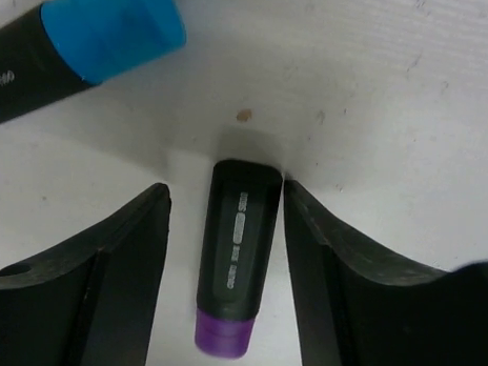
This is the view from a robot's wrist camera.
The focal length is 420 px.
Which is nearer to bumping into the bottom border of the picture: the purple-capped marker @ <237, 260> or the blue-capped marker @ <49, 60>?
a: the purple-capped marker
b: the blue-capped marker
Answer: a
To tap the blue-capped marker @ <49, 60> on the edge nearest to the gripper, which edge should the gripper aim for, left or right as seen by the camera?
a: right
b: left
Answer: a
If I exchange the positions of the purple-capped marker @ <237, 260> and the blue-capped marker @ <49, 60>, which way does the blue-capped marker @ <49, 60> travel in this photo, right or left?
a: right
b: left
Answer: a
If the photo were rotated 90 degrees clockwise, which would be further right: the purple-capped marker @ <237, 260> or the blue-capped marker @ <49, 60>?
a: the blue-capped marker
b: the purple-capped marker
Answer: a
